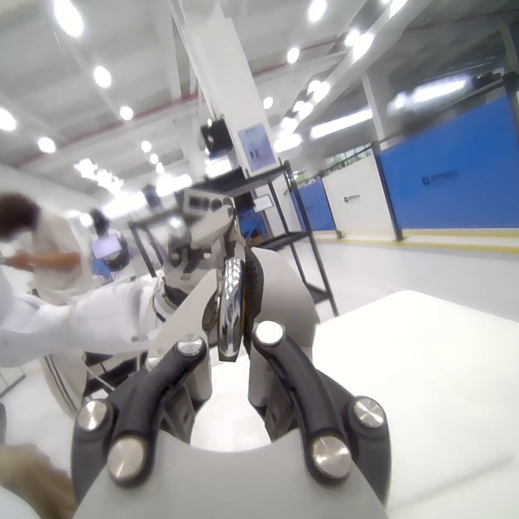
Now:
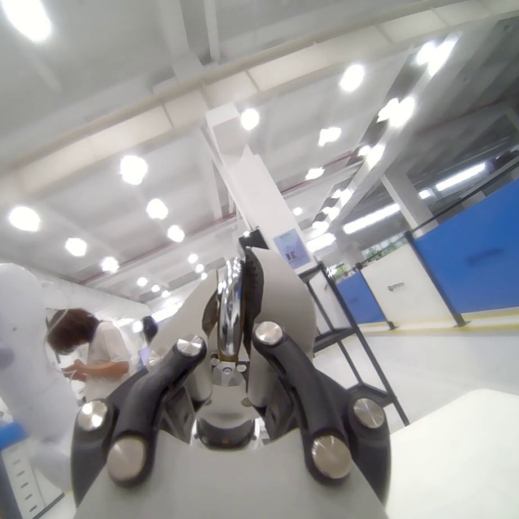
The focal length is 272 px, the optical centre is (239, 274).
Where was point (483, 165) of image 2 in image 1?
[464, 82]
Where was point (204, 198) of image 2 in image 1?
[160, 69]
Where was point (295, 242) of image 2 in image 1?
[261, 139]
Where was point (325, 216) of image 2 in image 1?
[296, 113]
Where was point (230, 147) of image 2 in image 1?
[197, 3]
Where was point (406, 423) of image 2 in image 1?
[336, 315]
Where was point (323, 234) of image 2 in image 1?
[291, 134]
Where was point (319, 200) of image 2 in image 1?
[293, 91]
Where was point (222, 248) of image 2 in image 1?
[180, 137]
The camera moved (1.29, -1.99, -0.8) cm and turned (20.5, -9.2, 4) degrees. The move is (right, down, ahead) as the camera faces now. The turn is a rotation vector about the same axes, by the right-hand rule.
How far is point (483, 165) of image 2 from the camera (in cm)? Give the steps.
In image 1: (464, 82)
Lens distortion: too large to triangulate
Estimated depth ≈ 564.0 cm
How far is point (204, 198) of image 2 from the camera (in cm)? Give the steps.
In image 1: (160, 69)
Lens distortion: too large to triangulate
Estimated depth ≈ 583.9 cm
